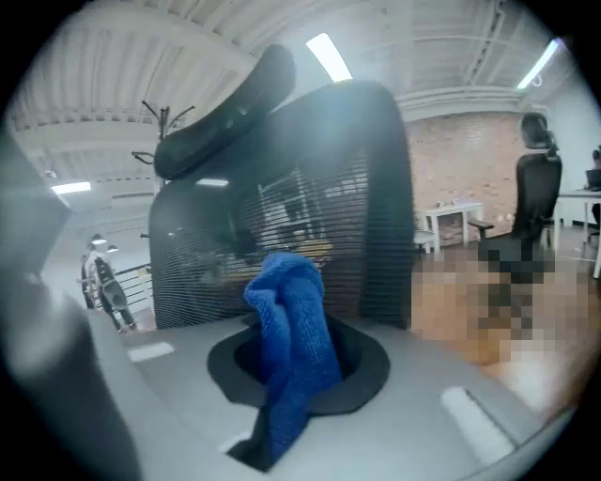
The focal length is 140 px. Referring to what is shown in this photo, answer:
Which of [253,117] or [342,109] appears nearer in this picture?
[342,109]

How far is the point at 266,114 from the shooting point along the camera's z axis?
168 mm

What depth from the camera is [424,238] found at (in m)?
1.39

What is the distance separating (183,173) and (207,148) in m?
0.08

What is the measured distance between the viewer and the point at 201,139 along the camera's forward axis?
0.20 m

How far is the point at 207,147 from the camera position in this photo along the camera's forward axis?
0.670 ft

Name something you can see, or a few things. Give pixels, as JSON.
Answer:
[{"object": "padded headrest", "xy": [225, 103]}, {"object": "cloth", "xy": [290, 348]}]

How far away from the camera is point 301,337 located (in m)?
0.07

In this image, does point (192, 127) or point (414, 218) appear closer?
point (414, 218)

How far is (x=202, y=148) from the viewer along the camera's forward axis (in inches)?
8.15

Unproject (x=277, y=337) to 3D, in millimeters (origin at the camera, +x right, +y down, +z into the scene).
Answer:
(-14, 54, 68)

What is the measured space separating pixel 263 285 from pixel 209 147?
0.885 ft

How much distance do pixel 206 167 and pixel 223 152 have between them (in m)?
0.04

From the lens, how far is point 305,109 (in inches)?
5.85

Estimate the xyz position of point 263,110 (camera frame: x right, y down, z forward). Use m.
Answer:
(-0.058, -0.194, 0.166)

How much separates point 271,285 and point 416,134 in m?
3.17

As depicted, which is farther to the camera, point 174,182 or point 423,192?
point 423,192

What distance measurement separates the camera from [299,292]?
8.2cm
